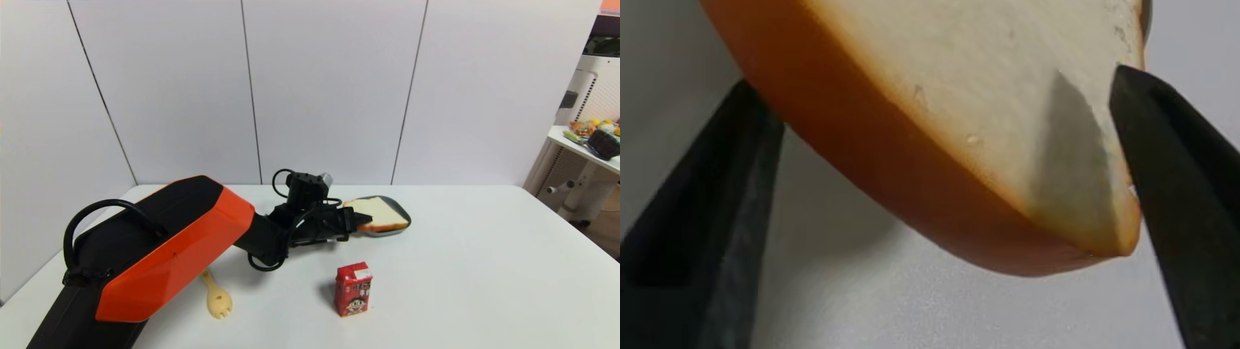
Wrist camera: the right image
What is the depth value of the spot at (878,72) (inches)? 3.5 in
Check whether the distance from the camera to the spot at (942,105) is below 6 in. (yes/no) yes
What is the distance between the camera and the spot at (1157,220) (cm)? 11.2 cm
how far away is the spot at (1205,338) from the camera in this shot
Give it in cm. 9.7 cm
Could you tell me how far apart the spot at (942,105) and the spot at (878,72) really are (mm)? 12 mm
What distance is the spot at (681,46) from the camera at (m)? 0.126 m
